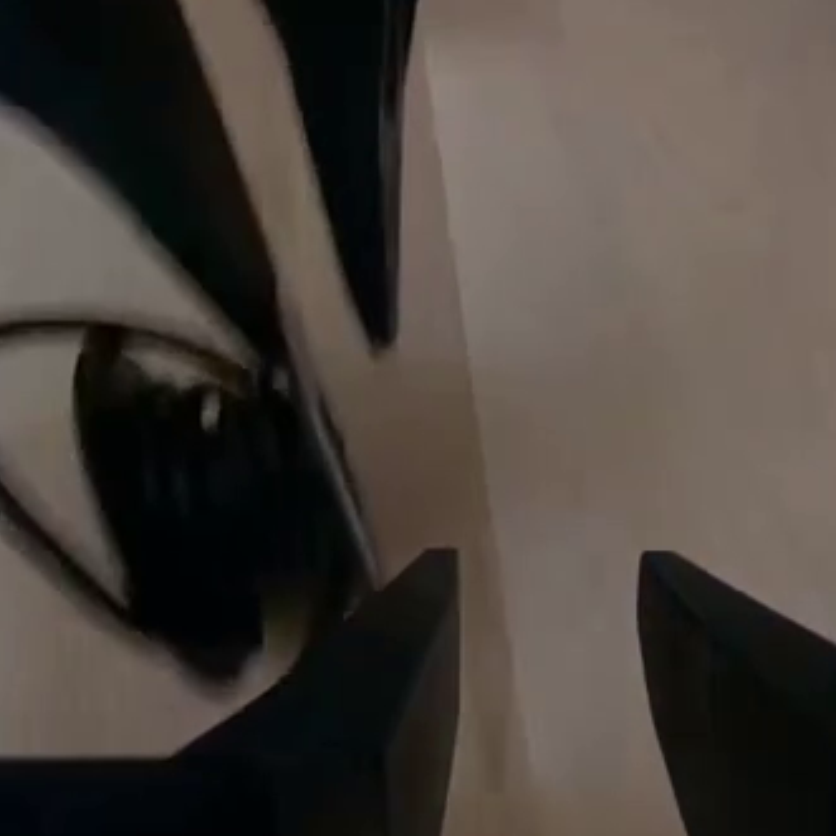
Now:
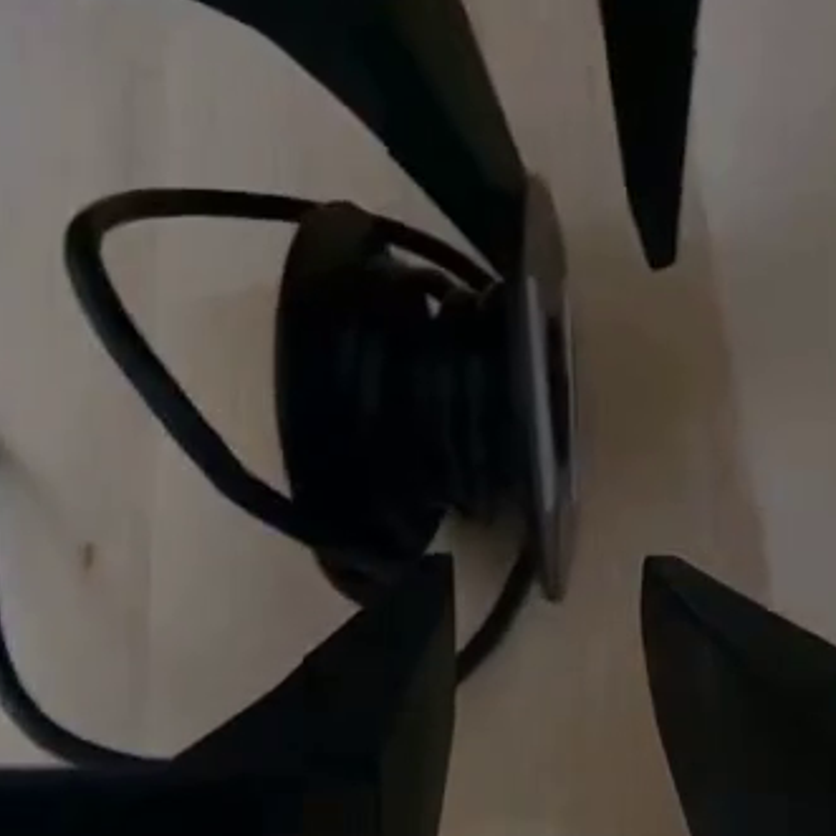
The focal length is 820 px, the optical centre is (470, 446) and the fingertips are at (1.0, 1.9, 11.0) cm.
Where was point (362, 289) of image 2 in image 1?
[149, 398]
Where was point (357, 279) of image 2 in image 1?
[144, 390]
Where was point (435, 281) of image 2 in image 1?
[210, 387]
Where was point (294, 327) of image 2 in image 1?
[95, 435]
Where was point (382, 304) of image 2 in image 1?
[167, 412]
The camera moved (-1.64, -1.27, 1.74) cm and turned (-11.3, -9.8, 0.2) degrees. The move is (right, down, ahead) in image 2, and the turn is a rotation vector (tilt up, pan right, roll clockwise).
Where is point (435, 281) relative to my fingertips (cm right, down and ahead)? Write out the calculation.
In image 1: (210, 387)
Lens distortion: small
Corrected for the turn = (210, 387) rotated by (11.3, 9.8, -0.2) degrees = (352, 226)
Shift in x = 352 - 435 = -83 px
Pixels from centre = 352 - 470 = -118 px
Depth = (focal length · move right - pixels from centre · move ahead) / shift = (820 · (-1.64) - (-118) · 1.74) / (-83) = (-1344.8 - (-205.32)) / (-83) = -1139.48 / (-83) = 13.7 cm
Right of the camera = (x - centre x) · depth / focal length = (435 - 470) · 13.7 / 820 = -0.6 cm
Down from the camera = (y - centre y) · depth / focal length = (281 - 446) · 13.7 / 820 = -2.8 cm
Offset = (right, down, depth) - fingertips = (-0.6, -2.8, 13.7) - (1.0, 1.9, 11.0) = (-1.6, -4.7, 2.7) cm
Would the fingertips close on that exact spot? no
